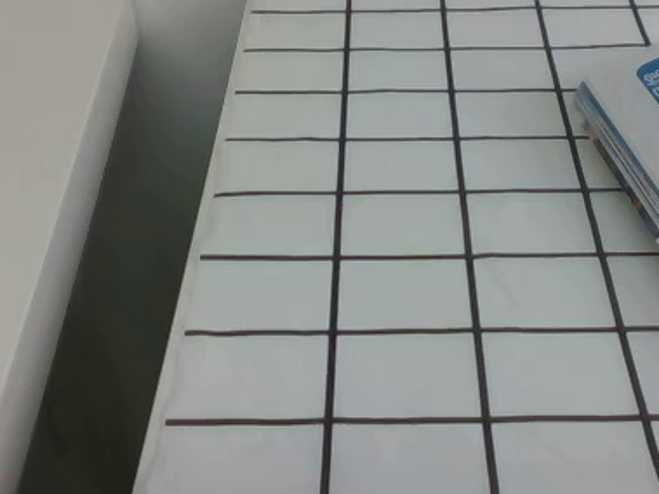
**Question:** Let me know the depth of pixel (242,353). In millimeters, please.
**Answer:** 361 millimeters.

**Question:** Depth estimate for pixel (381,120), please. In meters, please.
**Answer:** 0.477 meters.

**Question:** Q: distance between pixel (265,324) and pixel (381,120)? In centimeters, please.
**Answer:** 14.3 centimeters.

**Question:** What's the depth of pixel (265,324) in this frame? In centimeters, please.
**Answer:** 37.2 centimeters.

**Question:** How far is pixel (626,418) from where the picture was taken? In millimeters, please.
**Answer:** 330 millimeters.

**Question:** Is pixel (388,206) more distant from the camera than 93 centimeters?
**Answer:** No.

